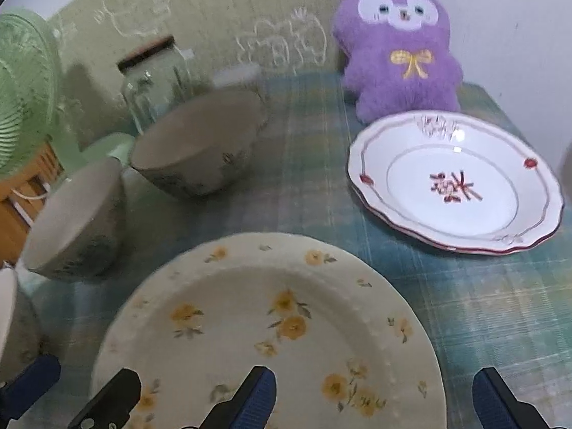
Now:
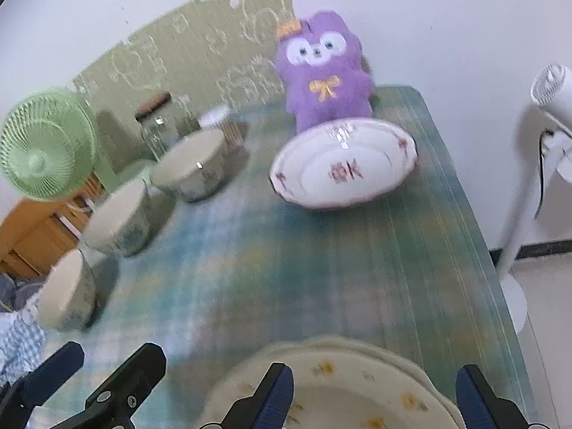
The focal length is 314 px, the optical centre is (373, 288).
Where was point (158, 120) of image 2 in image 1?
[149, 73]
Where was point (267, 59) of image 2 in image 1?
[313, 15]
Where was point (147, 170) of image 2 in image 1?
[123, 147]
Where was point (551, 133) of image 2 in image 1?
out of view
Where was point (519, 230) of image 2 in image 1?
hidden
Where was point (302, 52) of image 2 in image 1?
[383, 9]
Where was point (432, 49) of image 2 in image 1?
[512, 49]
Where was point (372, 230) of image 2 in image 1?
[518, 289]
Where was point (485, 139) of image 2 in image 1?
hidden
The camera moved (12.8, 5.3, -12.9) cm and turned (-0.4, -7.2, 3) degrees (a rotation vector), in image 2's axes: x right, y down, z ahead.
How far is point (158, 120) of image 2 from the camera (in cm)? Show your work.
Same point in image 1: (149, 73)
Lens distortion: too large to triangulate
Depth by eye ≈ 36.0 cm
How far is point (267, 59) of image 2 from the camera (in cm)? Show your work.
Same point in image 1: (313, 15)
Lens distortion: too large to triangulate
Depth by eye ≈ 42.5 cm
